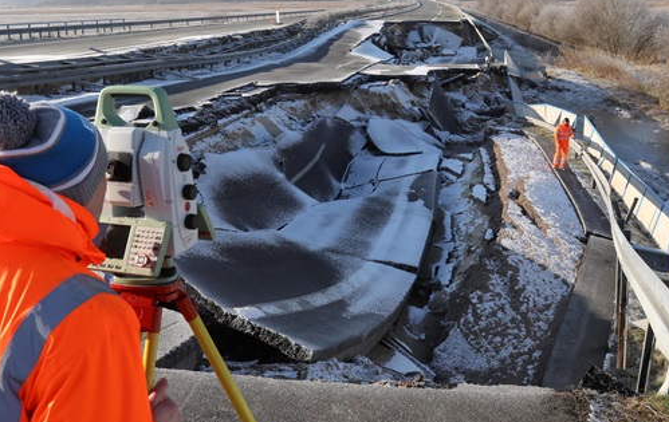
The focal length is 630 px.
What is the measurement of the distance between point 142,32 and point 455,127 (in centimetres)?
2146

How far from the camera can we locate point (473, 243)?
1170cm

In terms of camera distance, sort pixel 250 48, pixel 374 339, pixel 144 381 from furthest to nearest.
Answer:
pixel 250 48
pixel 374 339
pixel 144 381

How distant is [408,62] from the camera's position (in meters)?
32.8

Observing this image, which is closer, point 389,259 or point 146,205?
point 146,205

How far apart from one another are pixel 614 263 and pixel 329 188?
6.84m

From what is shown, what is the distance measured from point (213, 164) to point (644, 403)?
8.82m

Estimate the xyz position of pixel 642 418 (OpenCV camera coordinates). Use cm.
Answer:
(180, 121, 359)

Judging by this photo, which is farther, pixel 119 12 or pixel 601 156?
pixel 119 12

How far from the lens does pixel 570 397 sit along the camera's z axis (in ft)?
12.9

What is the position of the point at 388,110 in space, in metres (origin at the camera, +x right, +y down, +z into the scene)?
(1.75, -3.27, 20.36)

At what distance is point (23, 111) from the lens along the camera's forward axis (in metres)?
1.65

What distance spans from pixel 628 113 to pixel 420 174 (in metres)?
20.7

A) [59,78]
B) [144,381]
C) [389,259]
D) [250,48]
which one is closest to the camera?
[144,381]

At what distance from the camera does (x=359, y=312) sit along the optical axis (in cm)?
779

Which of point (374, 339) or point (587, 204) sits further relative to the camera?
point (587, 204)

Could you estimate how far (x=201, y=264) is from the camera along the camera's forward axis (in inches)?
292

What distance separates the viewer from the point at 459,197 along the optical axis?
48.4 ft

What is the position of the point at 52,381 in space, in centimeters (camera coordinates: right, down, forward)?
(-64, 38, 145)

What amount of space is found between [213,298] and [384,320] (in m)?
2.27

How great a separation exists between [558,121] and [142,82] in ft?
45.4

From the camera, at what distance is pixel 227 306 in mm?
6506

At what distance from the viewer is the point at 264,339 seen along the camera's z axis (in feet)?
20.3
